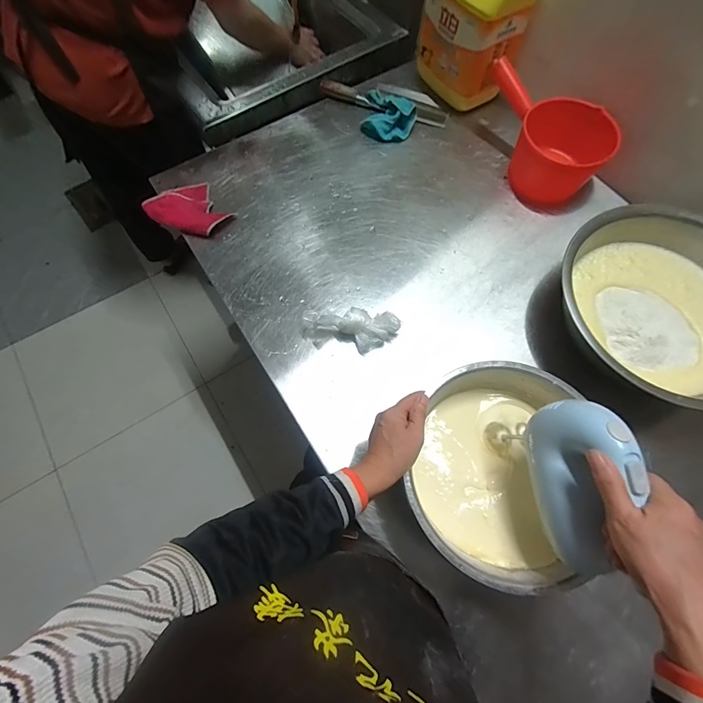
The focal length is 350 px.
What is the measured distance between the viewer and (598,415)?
34.4 cm

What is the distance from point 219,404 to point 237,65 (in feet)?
3.602

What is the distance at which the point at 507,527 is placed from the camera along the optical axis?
0.456 meters

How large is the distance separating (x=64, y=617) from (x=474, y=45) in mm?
1009

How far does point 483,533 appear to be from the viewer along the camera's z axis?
453mm

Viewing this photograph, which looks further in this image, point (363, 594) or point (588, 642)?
point (588, 642)

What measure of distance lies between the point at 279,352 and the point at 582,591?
56.8 cm

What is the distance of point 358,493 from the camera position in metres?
0.379

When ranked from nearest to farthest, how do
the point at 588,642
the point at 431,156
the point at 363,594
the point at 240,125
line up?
the point at 363,594 < the point at 588,642 < the point at 431,156 < the point at 240,125

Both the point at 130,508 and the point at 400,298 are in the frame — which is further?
the point at 130,508

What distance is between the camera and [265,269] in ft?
2.188

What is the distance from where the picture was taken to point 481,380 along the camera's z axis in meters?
0.504

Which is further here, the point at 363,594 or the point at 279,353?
the point at 279,353

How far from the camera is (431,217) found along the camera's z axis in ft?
2.342

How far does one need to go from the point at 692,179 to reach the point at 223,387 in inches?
54.84

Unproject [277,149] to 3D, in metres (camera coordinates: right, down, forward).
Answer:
(-0.166, -0.449, 0.783)

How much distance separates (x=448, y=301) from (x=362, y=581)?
46.8cm

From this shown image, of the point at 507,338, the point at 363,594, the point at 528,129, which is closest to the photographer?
the point at 363,594

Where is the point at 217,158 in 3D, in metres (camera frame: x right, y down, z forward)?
(-0.298, -0.426, 0.779)

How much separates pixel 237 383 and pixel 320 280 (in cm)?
84.2

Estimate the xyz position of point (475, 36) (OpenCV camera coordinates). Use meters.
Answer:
(0.239, -0.607, 0.688)

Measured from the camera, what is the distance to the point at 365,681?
0.771 ft

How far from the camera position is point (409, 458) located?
417 mm
